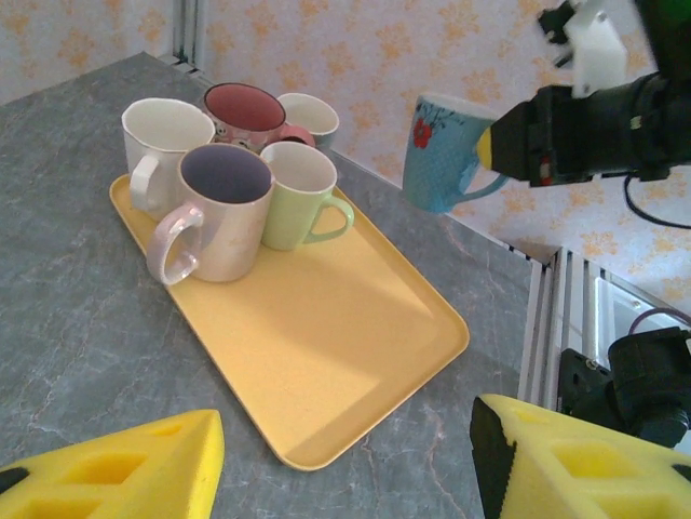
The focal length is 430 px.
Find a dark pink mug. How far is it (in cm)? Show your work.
Pixel: (248, 116)
Opposite edges: (204, 104), (312, 137)
Size in pixels = √((312 - 204)² + (137 - 104)²) = 113 px
Physical size ≈ 11.8 cm
Depth = focal length · physical size / size in pixels = 430 · 11.8 / 113 = 44.9 cm
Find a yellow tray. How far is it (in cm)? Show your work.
Pixel: (335, 330)
Opposite edges: (279, 252), (387, 414)
Size in pixels = √((387 - 279)² + (414 - 252)²) = 195 px
Physical size ≈ 21.3 cm
Depth = focal length · physical size / size in pixels = 430 · 21.3 / 195 = 47.0 cm
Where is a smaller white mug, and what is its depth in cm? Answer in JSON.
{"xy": [162, 129], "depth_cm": 42.1}
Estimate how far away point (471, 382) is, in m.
0.47
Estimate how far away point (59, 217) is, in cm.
43.8
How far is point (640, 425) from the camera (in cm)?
37.3
